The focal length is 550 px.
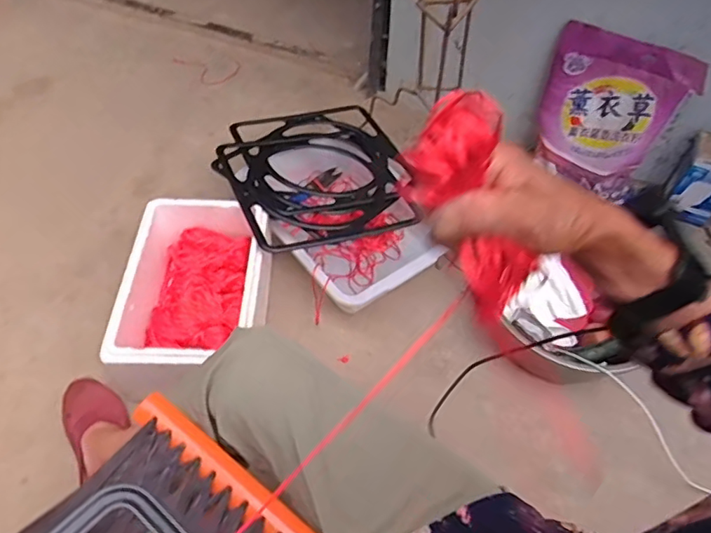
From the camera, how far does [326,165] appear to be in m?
1.306

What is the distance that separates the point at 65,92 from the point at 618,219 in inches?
57.02

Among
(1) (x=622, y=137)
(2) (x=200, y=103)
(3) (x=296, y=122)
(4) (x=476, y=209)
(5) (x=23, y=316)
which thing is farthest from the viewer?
(2) (x=200, y=103)

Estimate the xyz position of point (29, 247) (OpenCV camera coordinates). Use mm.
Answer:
(-670, -38, 1129)

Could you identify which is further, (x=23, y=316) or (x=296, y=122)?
(x=296, y=122)

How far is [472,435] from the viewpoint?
913 mm

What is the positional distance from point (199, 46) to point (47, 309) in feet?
3.092

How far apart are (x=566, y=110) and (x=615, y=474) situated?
73.7cm

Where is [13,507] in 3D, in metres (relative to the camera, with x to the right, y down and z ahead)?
(-0.504, 0.355, 0.809)

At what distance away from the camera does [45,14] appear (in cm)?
165.6

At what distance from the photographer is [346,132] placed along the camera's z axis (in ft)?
4.064

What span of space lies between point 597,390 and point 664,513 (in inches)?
8.08

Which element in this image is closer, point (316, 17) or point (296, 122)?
point (296, 122)

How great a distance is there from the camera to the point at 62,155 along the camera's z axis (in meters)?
1.291

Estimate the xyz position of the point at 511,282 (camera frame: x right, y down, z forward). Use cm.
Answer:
(9.9, 1.0, 34.8)

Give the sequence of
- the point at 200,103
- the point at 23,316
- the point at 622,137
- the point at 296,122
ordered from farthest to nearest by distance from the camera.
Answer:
the point at 200,103
the point at 296,122
the point at 622,137
the point at 23,316

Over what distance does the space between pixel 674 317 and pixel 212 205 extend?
826mm

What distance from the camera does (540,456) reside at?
905 mm

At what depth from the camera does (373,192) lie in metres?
1.095

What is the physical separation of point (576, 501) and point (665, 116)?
30.19 inches

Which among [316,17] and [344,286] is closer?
[344,286]

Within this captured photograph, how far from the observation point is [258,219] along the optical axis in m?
1.008

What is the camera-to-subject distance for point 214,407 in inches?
21.88
